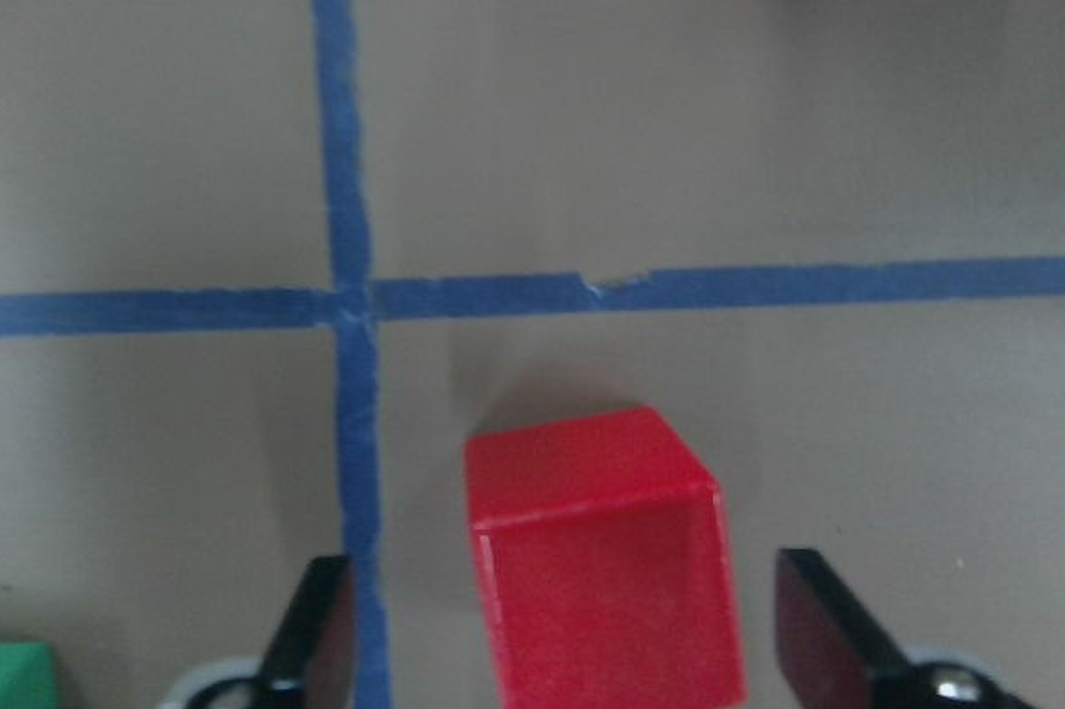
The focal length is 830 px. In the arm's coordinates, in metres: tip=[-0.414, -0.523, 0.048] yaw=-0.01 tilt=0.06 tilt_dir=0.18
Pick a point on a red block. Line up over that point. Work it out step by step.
Red block: at (600, 546)
Where the gripper would land: (558, 578)
Offset right in the image ~ 0.008 m
Offset up in the image ~ 0.007 m
Image right, in the arm's axes = (cos(yaw), sin(yaw)) = (cos(-0.01), sin(-0.01)) = (1.000, -0.010)
Image up, in the arm's axes = (-sin(yaw), cos(yaw)) = (0.010, 1.000)
Move = offset right * image right + offset up * image up = 0.008 * (1.000, -0.010) + 0.007 * (0.010, 1.000) = (0.008, 0.007) m
New position = tip + move = (-0.414, -0.523) + (0.008, 0.007) = (-0.406, -0.516) m
Length of the move = sqrt(0.008**2 + 0.007**2) = 0.011 m
Lined up before moving (within 0.02 m)? 0.011 < 0.02, so yes
